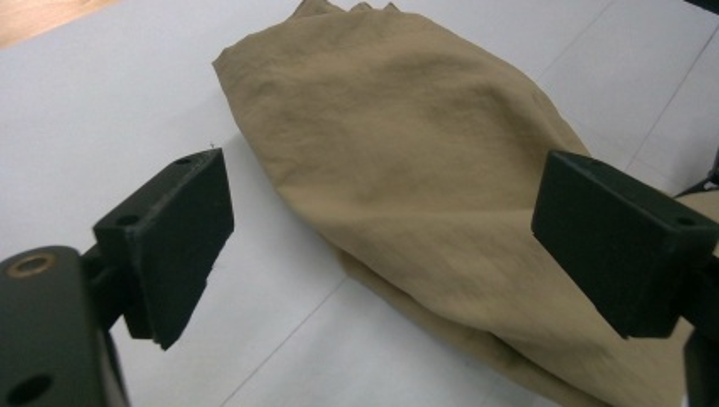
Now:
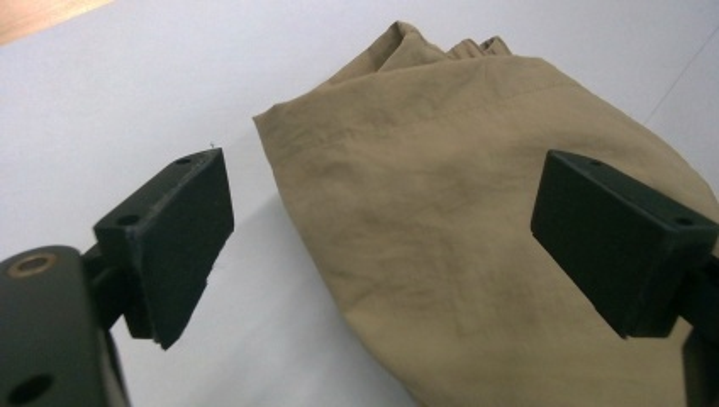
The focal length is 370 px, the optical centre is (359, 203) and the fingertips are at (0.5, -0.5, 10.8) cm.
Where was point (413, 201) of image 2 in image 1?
[320, 104]
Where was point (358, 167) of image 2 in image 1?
[279, 82]
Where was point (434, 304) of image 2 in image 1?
[341, 178]
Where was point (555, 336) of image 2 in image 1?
[434, 202]
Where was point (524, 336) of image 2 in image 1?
[410, 201]
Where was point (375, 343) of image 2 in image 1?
[299, 205]
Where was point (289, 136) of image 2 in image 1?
[234, 70]
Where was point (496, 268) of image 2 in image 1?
[382, 150]
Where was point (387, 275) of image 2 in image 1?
[305, 157]
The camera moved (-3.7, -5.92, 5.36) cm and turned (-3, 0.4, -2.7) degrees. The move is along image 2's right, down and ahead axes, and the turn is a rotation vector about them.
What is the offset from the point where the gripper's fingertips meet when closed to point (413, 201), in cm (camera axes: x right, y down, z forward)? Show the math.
Match in image 1: (320, 104)
Lens distortion: small
With the camera's turn undone = (320, 104) rotated by (3, -0.4, 2.7) degrees = (322, 81)
Disparity in y = 81 - 201 = -120 px
Pixels from centre = 81 - 203 = -122 px
Depth = (focal length · move down - pixels from centre · move ahead) / disparity = (370 · (-5.92) - (-122) · 5.36) / (-120) = (-2190.4 - (-653.92)) / (-120) = -1536.48 / (-120) = 12.8 cm
Right of the camera = (x - centre x) · depth / focal length = (413 - 359) · 12.8 / 370 = 1.9 cm
Down from the camera = (y - centre y) · depth / focal length = (201 - 203) · 12.8 / 370 = -0.1 cm
Offset = (right, down, depth) - fingertips = (1.9, -0.1, 12.8) - (0.5, -0.5, 10.8) = (1.4, 0.4, 2.0) cm
Between the fingers? no
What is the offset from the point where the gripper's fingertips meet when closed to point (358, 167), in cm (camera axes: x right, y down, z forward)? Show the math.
Match in image 1: (279, 82)
Lens distortion: small
With the camera's turn undone = (279, 82) rotated by (3, -0.4, 2.7) degrees = (281, 56)
Disparity in y = 56 - 167 = -111 px
Pixels from centre = 56 - 203 = -147 px
Depth = (focal length · move down - pixels from centre · move ahead) / disparity = (370 · (-5.92) - (-147) · 5.36) / (-111) = (-2190.4 - (-787.92)) / (-111) = -1402.48 / (-111) = 12.6 cm
Right of the camera = (x - centre x) · depth / focal length = (358 - 359) · 12.6 / 370 = 0.0 cm
Down from the camera = (y - centre y) · depth / focal length = (167 - 203) · 12.6 / 370 = -1.2 cm
Offset = (right, down, depth) - fingertips = (0.0, -1.2, 12.6) - (0.5, -0.5, 10.8) = (-0.5, -0.7, 1.8) cm
Between the fingers? no
